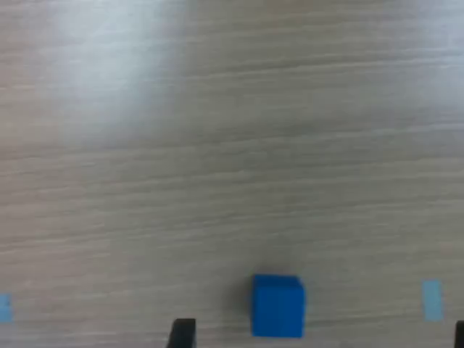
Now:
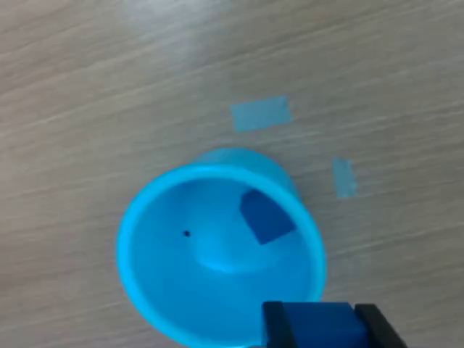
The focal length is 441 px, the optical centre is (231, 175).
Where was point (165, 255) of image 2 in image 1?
out of view
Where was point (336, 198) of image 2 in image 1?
out of view
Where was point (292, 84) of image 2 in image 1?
[18, 284]
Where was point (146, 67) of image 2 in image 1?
out of view
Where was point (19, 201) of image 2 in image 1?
out of view
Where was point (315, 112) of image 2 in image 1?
[38, 315]
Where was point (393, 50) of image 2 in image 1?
[119, 268]
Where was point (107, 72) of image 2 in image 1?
out of view
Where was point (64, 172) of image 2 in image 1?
out of view
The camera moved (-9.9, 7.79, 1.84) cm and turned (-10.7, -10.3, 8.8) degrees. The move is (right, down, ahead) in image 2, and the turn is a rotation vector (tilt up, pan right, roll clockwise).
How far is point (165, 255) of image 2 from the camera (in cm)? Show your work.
Match in image 1: out of view, so can't triangulate
Depth ≈ 25.4 cm
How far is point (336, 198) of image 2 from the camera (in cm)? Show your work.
Match in image 1: out of view, so can't triangulate
Depth ≈ 27.1 cm
